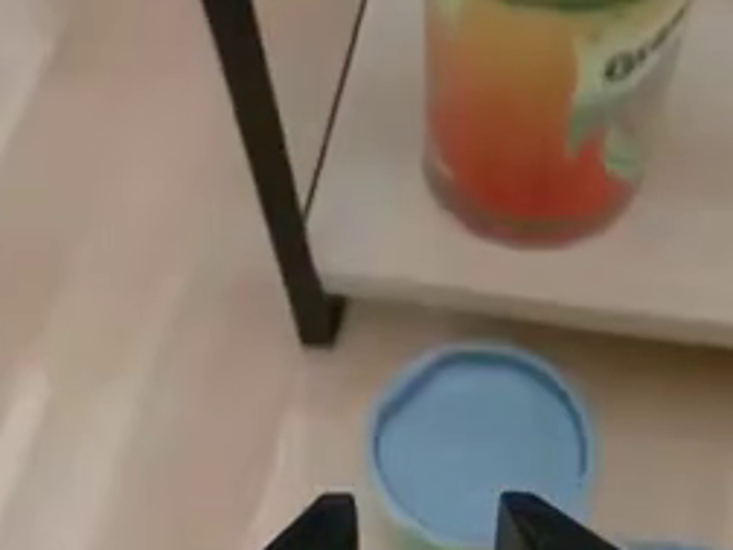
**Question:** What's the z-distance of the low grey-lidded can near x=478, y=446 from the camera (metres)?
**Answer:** Maybe 0.272 metres.

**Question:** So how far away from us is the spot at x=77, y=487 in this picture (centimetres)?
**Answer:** The camera is 29.4 centimetres from the spot at x=77, y=487.

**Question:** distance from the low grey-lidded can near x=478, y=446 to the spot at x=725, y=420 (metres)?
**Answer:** That's roughly 0.086 metres.

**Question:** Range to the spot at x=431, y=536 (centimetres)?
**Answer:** 25.4 centimetres or so.

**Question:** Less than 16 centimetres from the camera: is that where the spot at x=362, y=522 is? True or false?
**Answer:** False.

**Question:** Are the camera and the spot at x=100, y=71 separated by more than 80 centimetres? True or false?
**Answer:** False.

